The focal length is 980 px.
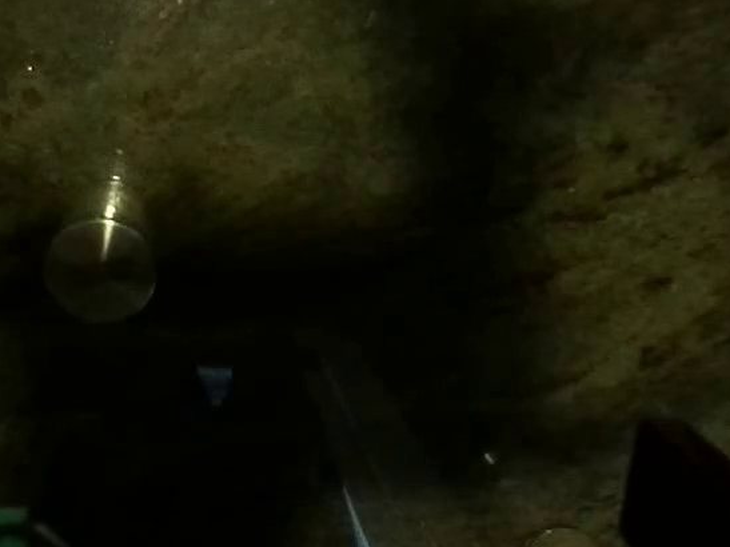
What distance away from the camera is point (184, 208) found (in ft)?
0.94

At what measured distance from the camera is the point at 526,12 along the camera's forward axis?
293 millimetres

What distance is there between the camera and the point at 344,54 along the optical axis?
0.934 ft

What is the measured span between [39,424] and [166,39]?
0.12m

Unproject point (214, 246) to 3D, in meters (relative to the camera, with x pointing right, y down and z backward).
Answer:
(-0.045, -0.008, -0.291)

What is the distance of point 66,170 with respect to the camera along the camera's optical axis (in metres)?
0.28

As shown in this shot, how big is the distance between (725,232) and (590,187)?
46 millimetres

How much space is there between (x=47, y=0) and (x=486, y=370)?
17.3cm

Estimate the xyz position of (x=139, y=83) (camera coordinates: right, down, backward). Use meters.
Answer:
(-0.063, -0.054, -0.274)

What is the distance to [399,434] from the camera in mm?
320

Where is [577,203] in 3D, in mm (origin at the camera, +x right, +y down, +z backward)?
(61, -20, -312)

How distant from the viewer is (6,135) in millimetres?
269

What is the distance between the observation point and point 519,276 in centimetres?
31.4

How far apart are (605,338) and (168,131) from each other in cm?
15.1

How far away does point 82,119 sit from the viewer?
0.896 ft

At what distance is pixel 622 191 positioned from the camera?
0.31 meters

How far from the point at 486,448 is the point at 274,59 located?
14.2 centimetres

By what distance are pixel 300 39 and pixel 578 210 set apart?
0.323 ft
